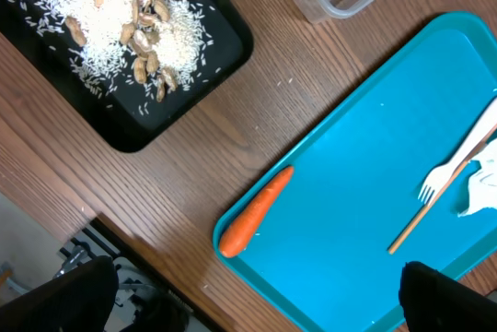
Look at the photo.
In the left-right direction, the carrot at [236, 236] is displaced from the claw by 1.1 inches to the left.
Distance from the claw tips to the black tray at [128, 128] is estimated at 11.8 inches.
The fingertips would draw level with the carrot after a forward move of 8.5 inches.
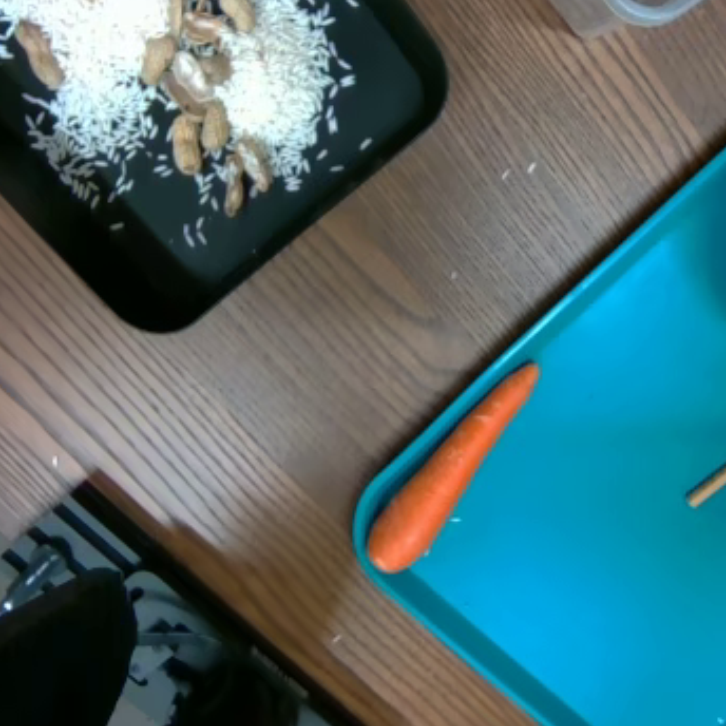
In the left-right direction, the carrot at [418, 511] is displaced from the claw by 0.9 inches to the left.
Distance from the claw tips to the black tray at [155, 277] is estimated at 11.8 inches.
The fingertips would draw level with the carrot after a forward move of 8.6 inches.
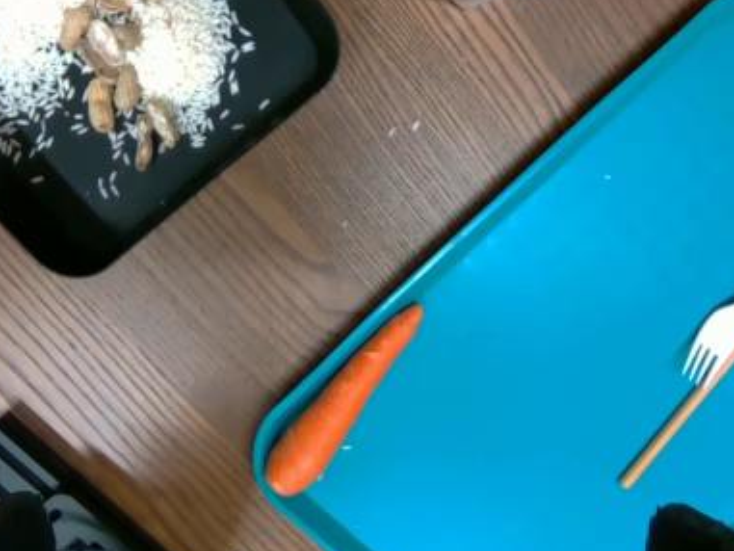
In the left-right direction, the carrot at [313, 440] is displaced from the claw by 0.9 inches to the left.
Distance from the claw tips to the black tray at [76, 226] is estimated at 11.8 inches.
The fingertips would draw level with the carrot after a forward move of 8.6 inches.
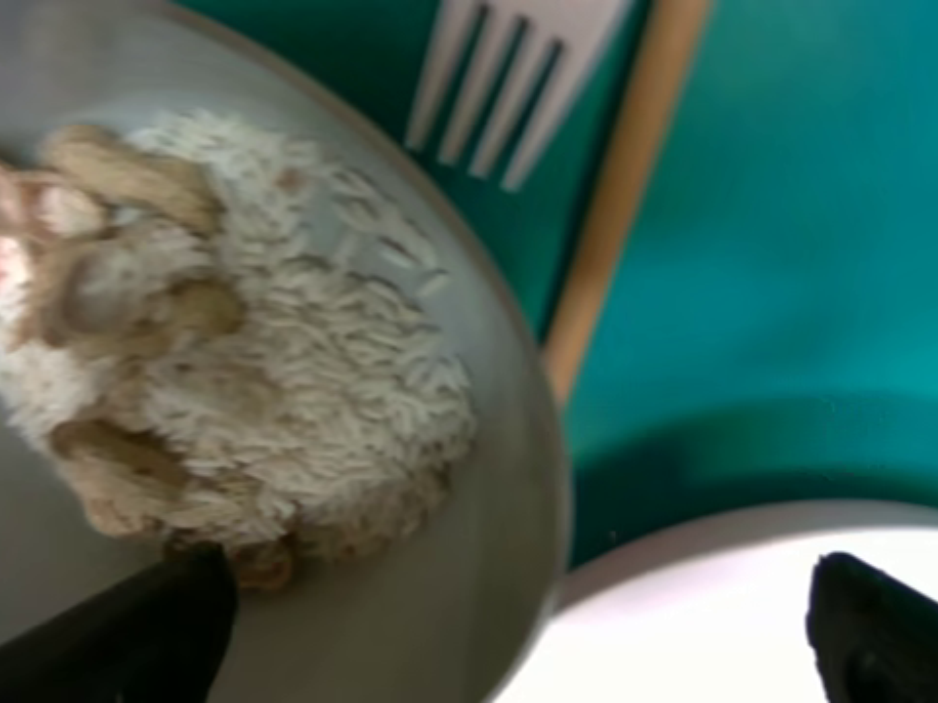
In the left-right direction, the slim wooden stick is displaced from the claw by 0.7 inches to the right.
The fingertips would draw level with the slim wooden stick after a forward move of 1.3 inches.
